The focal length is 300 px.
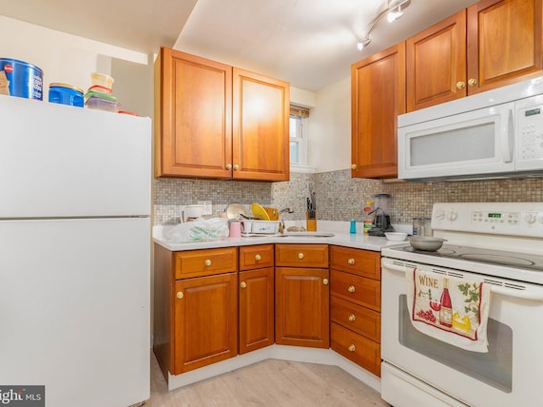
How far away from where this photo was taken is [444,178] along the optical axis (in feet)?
5.78

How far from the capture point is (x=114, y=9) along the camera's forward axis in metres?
1.83

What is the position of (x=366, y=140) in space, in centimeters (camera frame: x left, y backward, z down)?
(-72, -219, -47)

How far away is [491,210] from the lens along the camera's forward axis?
163 centimetres

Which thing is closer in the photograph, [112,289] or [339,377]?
[112,289]

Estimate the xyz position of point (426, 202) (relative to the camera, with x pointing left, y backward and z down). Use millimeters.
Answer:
(-1122, -2083, -10)

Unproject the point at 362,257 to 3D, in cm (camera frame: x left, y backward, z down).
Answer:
(-58, -183, 34)

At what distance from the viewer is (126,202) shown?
159 cm

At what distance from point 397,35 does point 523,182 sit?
4.20 ft

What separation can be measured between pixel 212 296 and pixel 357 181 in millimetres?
1571

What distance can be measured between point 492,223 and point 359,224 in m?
1.06

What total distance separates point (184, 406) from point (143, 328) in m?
0.50

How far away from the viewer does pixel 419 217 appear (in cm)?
212

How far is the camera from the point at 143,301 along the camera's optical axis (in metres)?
1.64

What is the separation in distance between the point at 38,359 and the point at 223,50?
224 cm

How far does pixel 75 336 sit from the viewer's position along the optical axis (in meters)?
1.47

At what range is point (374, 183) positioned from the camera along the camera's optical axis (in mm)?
2461

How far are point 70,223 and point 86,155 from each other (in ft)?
1.12

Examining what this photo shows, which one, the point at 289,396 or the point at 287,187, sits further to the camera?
the point at 287,187

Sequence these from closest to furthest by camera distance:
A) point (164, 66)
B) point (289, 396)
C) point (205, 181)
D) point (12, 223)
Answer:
point (12, 223)
point (289, 396)
point (164, 66)
point (205, 181)

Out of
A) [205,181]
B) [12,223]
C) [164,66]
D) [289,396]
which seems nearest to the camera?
[12,223]

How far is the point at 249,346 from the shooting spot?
2021 millimetres

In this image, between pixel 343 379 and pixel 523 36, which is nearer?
pixel 523 36
